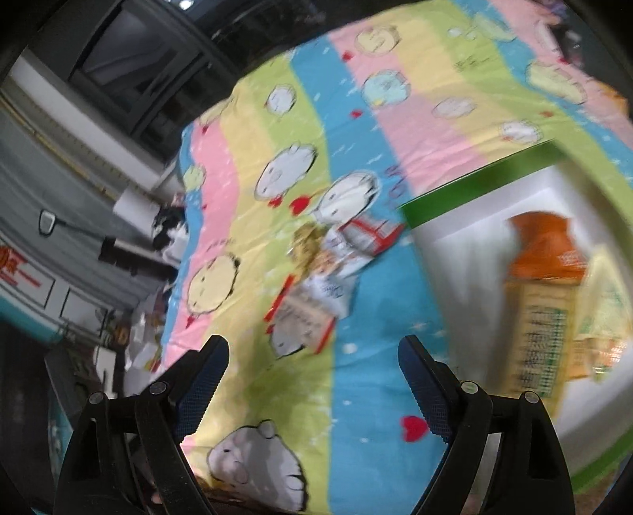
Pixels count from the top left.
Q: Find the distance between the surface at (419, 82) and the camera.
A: 37.5 cm.
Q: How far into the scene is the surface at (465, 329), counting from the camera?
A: 18.2 cm.
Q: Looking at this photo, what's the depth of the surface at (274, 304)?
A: 31.3 cm.
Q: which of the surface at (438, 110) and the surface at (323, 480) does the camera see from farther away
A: The surface at (438, 110).
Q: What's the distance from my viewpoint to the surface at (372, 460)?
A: 16.5 cm.
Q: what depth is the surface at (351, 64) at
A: 40.0 cm.
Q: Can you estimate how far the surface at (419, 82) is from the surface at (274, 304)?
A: 53.4 cm.
